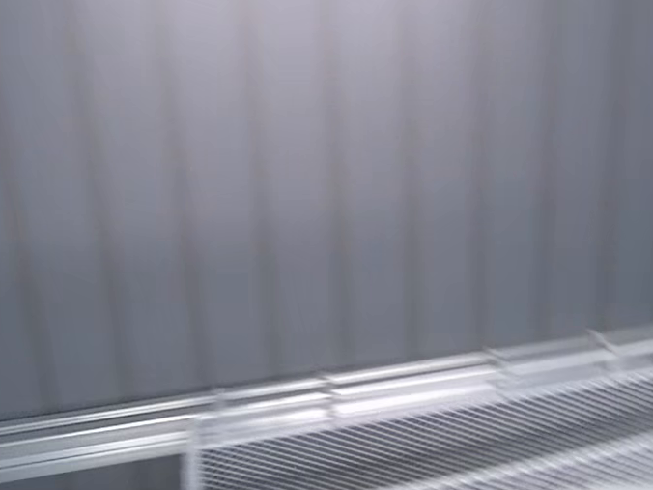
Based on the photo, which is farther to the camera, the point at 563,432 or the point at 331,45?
the point at 563,432

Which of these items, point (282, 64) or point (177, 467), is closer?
point (282, 64)

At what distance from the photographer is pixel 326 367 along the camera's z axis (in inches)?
20.14

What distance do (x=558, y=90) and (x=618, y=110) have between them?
54mm

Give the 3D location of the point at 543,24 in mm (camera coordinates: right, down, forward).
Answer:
(158, -149, 465)

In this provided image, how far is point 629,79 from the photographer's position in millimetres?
488

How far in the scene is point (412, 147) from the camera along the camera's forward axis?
47.5 centimetres

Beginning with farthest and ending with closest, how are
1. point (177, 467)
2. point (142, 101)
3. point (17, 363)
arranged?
point (177, 467) → point (17, 363) → point (142, 101)

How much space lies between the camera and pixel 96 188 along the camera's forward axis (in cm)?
44.6

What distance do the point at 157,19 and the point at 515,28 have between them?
0.248m

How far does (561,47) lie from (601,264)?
16.9 centimetres

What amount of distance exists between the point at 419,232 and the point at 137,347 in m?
0.223

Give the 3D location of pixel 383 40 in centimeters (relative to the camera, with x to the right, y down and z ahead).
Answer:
(4.1, -13.3, 44.9)

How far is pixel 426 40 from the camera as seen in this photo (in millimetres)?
454

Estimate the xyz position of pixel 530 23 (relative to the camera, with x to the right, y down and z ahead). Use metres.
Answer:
(0.148, -0.149, 0.463)

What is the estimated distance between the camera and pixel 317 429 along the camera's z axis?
490 millimetres

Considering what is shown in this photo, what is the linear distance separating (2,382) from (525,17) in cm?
44.6

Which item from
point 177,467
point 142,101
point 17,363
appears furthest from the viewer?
point 177,467

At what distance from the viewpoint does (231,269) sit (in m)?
0.477

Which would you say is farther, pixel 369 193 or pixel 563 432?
pixel 563 432

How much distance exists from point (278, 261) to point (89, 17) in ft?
0.648

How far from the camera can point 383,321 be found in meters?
0.509

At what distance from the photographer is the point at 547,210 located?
1.662 feet
